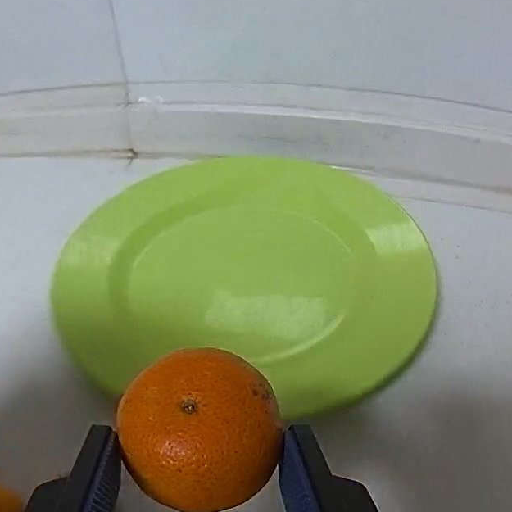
Operator: Please report the distance between the lens and the large orange @ 198,424. (in centimeters) Tell me briefly.
Robot: From the viewpoint of this photo, the large orange @ 198,424 is 10.3 cm away.
Operator: Please work out how wide the large orange @ 198,424 is. (in centimeters) Tell me briefly.
Robot: The breadth of the large orange @ 198,424 is about 3.6 cm.
Operator: Give the depth of the green plate relative to the camera. (in centimeters) Tell me briefly.
Robot: The green plate is at a depth of 29.2 cm.
